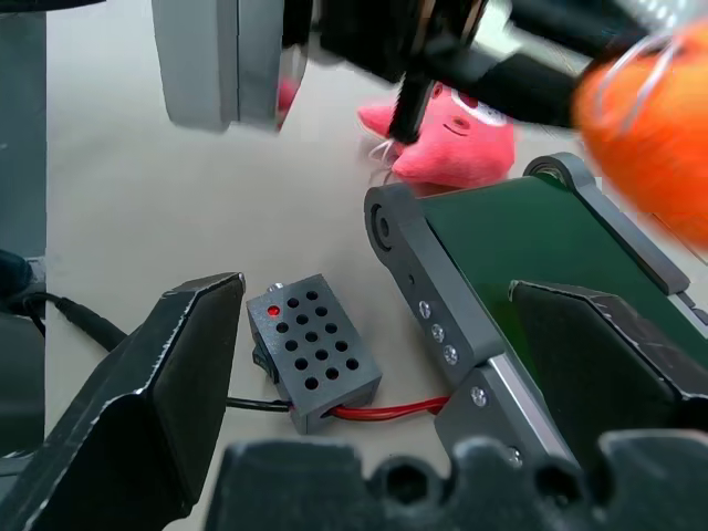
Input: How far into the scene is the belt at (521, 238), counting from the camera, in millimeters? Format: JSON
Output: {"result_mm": 198}
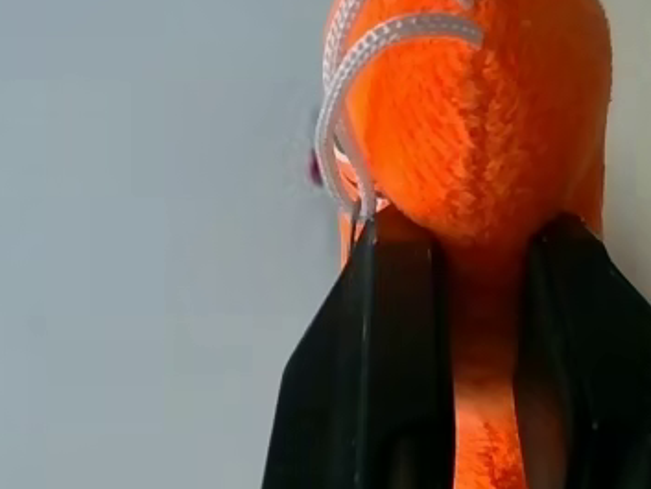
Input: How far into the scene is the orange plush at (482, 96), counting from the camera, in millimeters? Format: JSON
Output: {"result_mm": 69}
